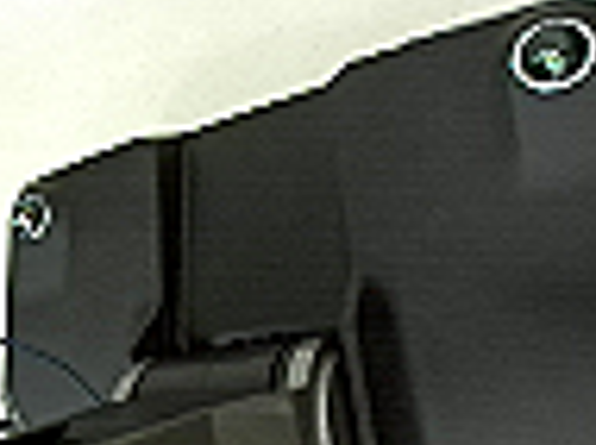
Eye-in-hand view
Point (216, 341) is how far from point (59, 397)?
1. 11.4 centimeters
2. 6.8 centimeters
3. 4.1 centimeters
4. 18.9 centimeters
4.
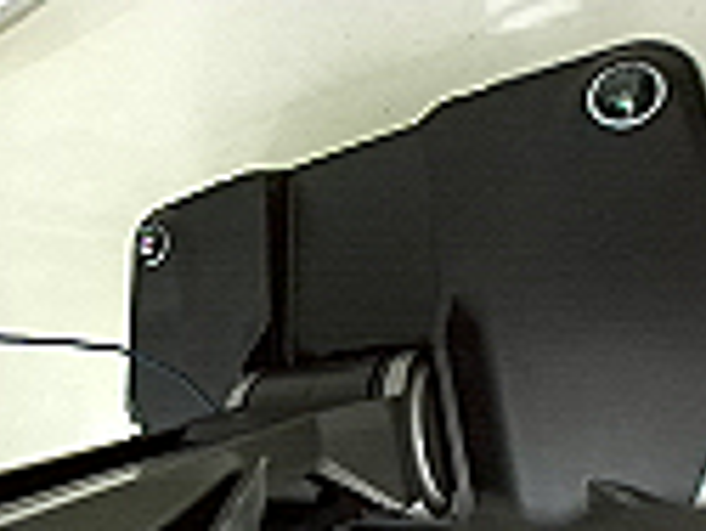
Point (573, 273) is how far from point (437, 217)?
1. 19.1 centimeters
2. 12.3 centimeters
2.
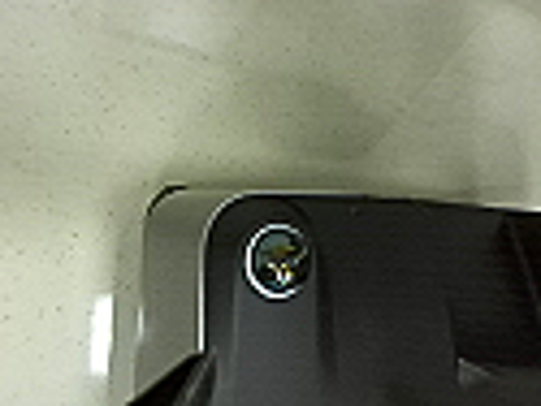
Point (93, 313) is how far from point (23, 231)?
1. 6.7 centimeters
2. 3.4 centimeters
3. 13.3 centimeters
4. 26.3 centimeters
3.
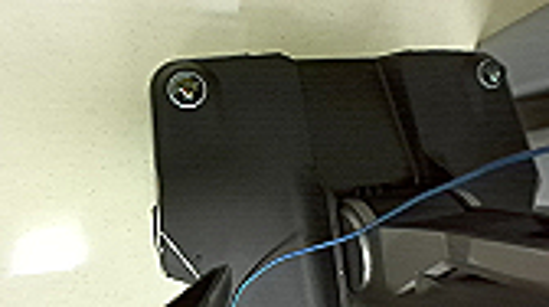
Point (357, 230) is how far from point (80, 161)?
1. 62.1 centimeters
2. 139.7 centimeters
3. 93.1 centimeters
1.
